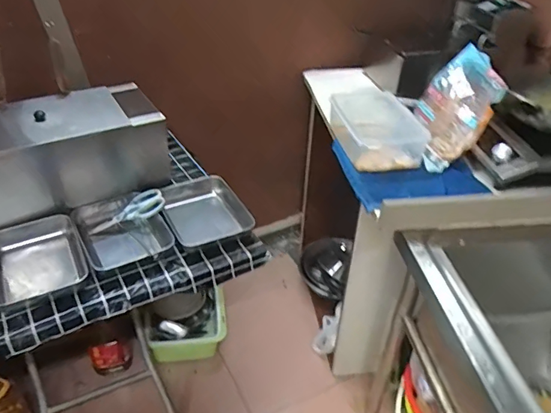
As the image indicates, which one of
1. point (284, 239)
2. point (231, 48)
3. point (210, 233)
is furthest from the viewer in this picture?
point (284, 239)

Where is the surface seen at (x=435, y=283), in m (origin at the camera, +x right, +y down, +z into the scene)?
(0.324, 0.155, 0.975)

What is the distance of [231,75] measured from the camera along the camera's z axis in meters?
1.576

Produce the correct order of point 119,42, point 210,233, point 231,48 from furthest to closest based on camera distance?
point 231,48
point 119,42
point 210,233

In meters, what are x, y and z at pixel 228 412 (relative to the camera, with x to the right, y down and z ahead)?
(-0.161, 0.698, 1.591)

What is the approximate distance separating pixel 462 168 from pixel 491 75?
232mm

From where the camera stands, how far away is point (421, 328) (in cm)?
114.1

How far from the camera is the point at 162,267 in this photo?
1087mm

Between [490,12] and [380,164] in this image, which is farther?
[490,12]

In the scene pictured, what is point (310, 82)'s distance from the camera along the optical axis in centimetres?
172.5

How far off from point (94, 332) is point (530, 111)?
1.428m

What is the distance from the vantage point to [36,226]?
112.7cm

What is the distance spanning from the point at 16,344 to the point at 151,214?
426 mm

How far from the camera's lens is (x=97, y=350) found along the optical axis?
5.181 ft

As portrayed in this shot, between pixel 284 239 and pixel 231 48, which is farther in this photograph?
pixel 284 239

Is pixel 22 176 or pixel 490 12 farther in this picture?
pixel 490 12

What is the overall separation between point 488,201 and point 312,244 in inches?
38.06

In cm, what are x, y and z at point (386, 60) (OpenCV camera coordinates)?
(41.5, -54.8, 179.3)

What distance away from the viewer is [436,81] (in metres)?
1.272

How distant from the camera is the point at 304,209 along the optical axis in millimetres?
2027

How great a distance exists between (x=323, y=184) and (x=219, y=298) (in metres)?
0.636

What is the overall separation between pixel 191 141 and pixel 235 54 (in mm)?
328

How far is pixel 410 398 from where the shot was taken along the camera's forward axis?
1324 millimetres
